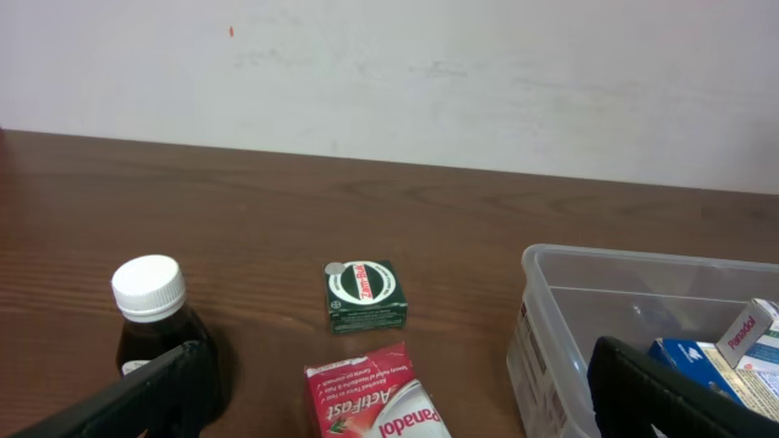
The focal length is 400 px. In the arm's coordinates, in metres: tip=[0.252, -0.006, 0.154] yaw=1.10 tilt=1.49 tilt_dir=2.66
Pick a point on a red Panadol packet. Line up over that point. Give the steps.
Red Panadol packet: at (371, 403)
Going straight down, the gripper lands: below the picture
Gap right in the picture: about 0.005 m
Gap up in the picture: about 0.078 m
Picture right, in the arm's axes = (cos(yaw), sin(yaw)) = (cos(1.10), sin(1.10)) = (0.454, 0.891)
Picture up, in the arm's axes = (-sin(yaw), cos(yaw)) = (-0.891, 0.454)
Move = gap right * picture right + gap up * picture up = 0.005 * (0.454, 0.891) + 0.078 * (-0.891, 0.454) = (-0.067, 0.040) m
New position = tip + move = (0.252, -0.006) + (-0.067, 0.040) = (0.185, 0.034) m
Length of the move = sqrt((-0.067)^2 + 0.040^2) = 0.078 m
Lined up already (within 0.02 m)? 0.078 >= 0.02, so no
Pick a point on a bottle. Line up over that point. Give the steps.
Bottle: at (163, 324)
Going straight down, the gripper lands: below the picture
Gap right in the picture: about -0.105 m
Gap up in the picture: about 0.078 m
Picture right, in the arm's axes = (cos(yaw), sin(yaw)) = (cos(1.10), sin(1.10)) = (0.454, 0.891)
Picture up, in the arm's axes = (-sin(yaw), cos(yaw)) = (-0.891, 0.454)
Move = gap right * picture right + gap up * picture up = -0.105 * (0.454, 0.891) + 0.078 * (-0.891, 0.454) = (-0.117, -0.058) m
New position = tip + move = (0.252, -0.006) + (-0.117, -0.058) = (0.135, -0.064) m
Length of the move = sqrt((-0.117)^2 + (-0.058)^2) = 0.131 m
Lined up already (within 0.02 m)? 0.131 >= 0.02, so no
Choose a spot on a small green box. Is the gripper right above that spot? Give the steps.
Small green box: at (366, 299)
Going straight down, the gripper lands: below the picture
Gap right in the picture: about -0.003 m
Gap up in the picture: about 0.176 m
Picture right, in the arm's axes = (cos(yaw), sin(yaw)) = (cos(1.10), sin(1.10)) = (0.454, 0.891)
Picture up, in the arm's axes = (-sin(yaw), cos(yaw)) = (-0.891, 0.454)
Move = gap right * picture right + gap up * picture up = -0.003 * (0.454, 0.891) + 0.176 * (-0.891, 0.454) = (-0.158, 0.077) m
New position = tip + move = (0.252, -0.006) + (-0.158, 0.077) = (0.094, 0.071) m
Length of the move = sqrt((-0.158)^2 + 0.077^2) = 0.176 m
Lined up (within 0.02 m)? 0.176 >= 0.02, so no
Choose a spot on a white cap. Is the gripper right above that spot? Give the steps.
White cap: at (147, 281)
Going straight down, the gripper lands: below the picture
Gap right in the picture: about -0.111 m
Gap up in the picture: about 0.084 m
Picture right, in the arm's axes = (cos(yaw), sin(yaw)) = (cos(1.10), sin(1.10)) = (0.454, 0.891)
Picture up, in the arm's axes = (-sin(yaw), cos(yaw)) = (-0.891, 0.454)
Move = gap right * picture right + gap up * picture up = -0.111 * (0.454, 0.891) + 0.084 * (-0.891, 0.454) = (-0.125, -0.061) m
New position = tip + move = (0.252, -0.006) + (-0.125, -0.061) = (0.127, -0.067) m
Length of the move = sqrt((-0.125)^2 + (-0.061)^2) = 0.139 m
Lined up (within 0.02 m)? 0.139 >= 0.02, so no
